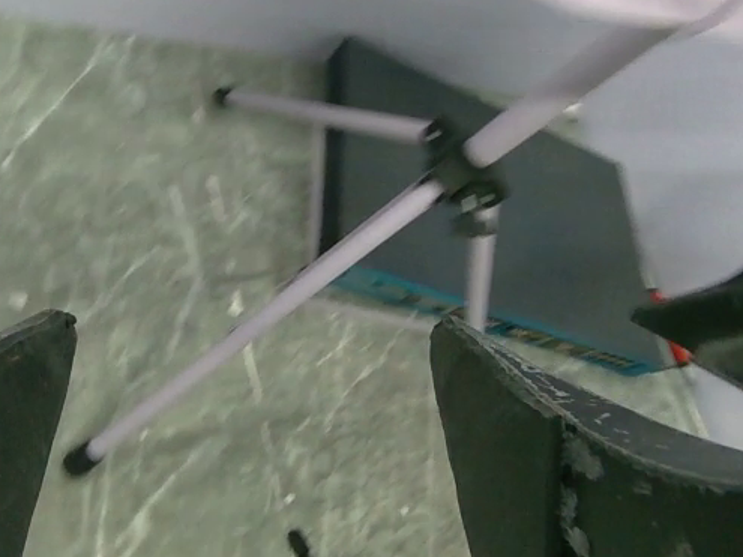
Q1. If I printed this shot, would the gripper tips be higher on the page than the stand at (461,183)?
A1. No.

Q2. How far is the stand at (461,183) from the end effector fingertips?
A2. Approximately 0.247 metres.

